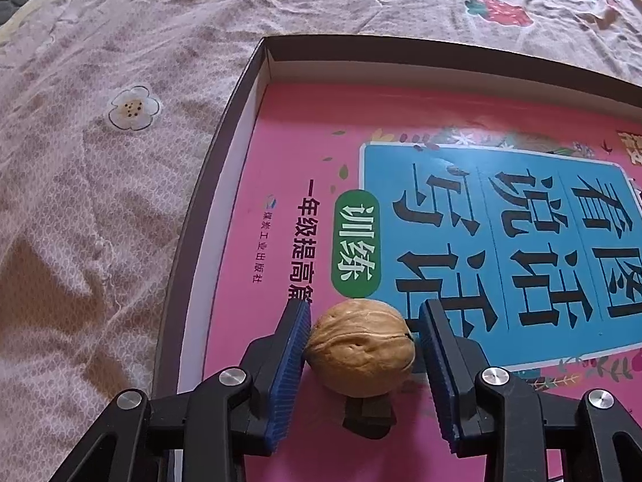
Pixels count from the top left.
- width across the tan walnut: 3.1 centimeters.
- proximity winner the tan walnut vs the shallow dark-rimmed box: The tan walnut.
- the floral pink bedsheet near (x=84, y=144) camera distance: 15.1 centimeters.
